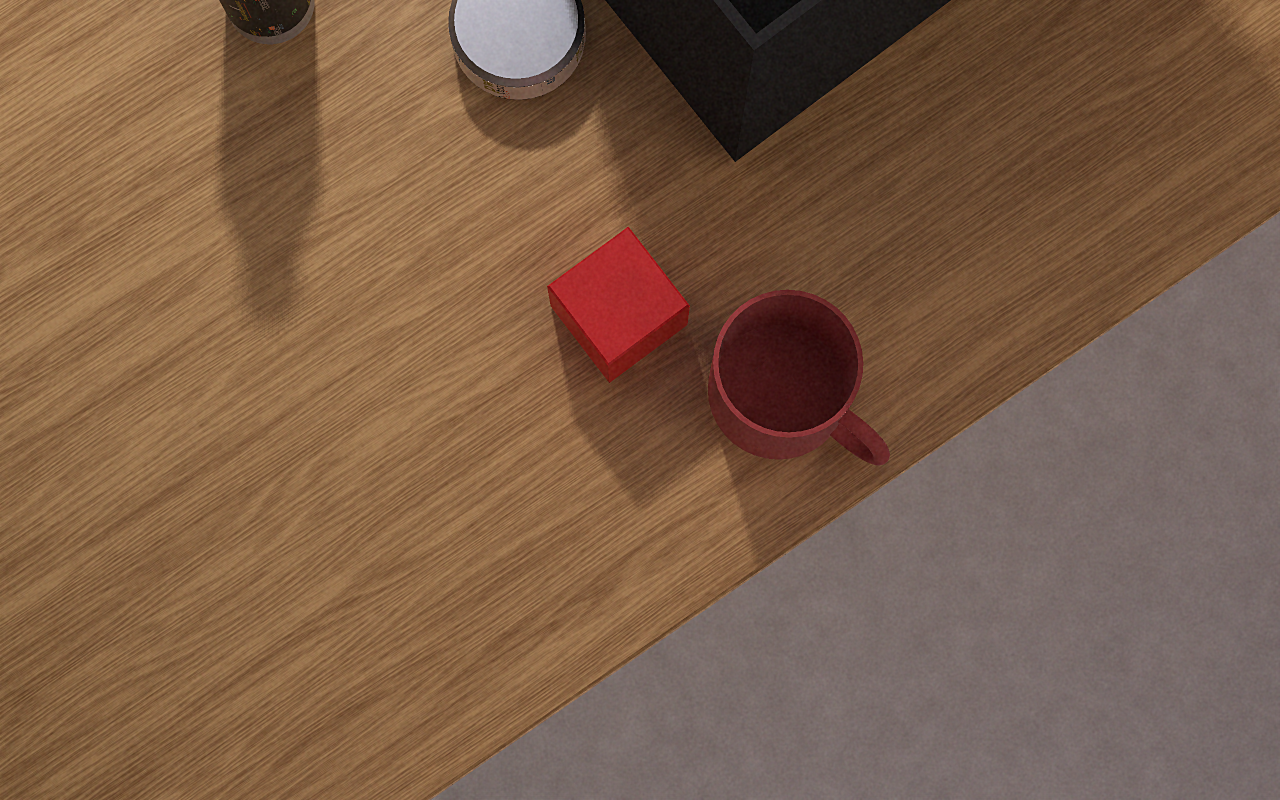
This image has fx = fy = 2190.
Prompt: depth of the surface at (784, 342)
(Unit: m) Just the number.
Response: 1.36

Prompt: depth of the block at (618, 304)
(Unit: m) Just the number.
Response: 1.31

Prompt: depth of the mug at (790, 379)
(Unit: m) Just the number.
Response: 1.36

